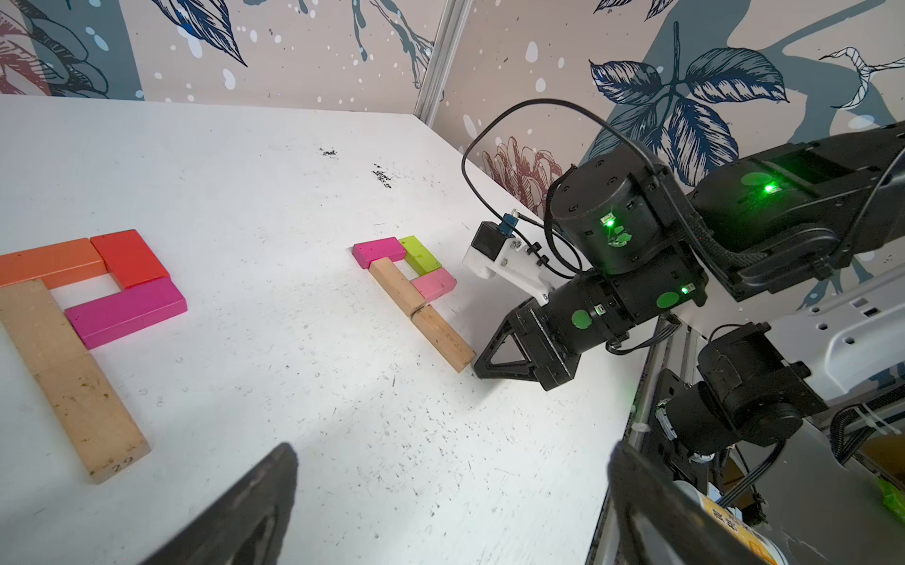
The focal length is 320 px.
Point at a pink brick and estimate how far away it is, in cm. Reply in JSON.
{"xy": [438, 281], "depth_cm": 39.8}
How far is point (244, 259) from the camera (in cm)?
32.4
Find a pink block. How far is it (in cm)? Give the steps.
Location: (124, 312)
Edges: (119, 292), (135, 331)
Size in pixels = sqrt((135 - 119)^2 + (331 - 292)^2) = 42 px
Actual size: about 3.1 cm
Distance = focal length * actual size / size in pixels = 320 * 3.1 / 42 = 23.6 cm
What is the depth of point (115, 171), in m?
0.333
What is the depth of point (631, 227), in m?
0.201
